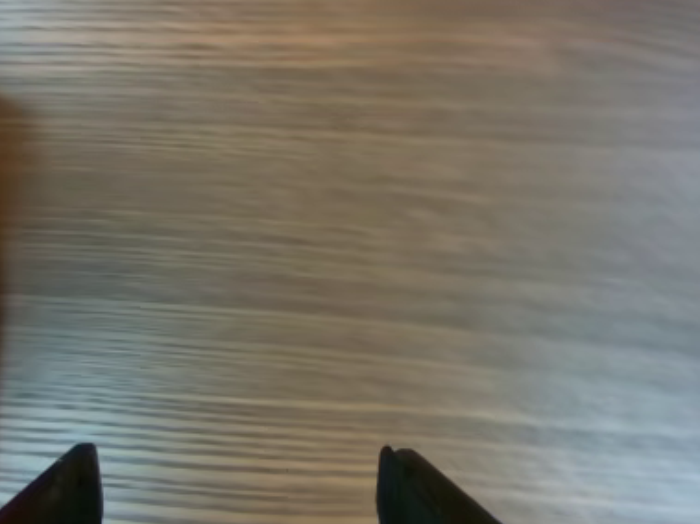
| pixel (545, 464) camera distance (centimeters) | 23.1 |
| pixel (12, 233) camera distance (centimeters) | 20.1 |
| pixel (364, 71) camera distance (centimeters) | 19.4 |
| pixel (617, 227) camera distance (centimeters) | 21.0 |
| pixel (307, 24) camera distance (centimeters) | 18.9 |
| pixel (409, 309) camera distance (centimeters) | 21.4 |
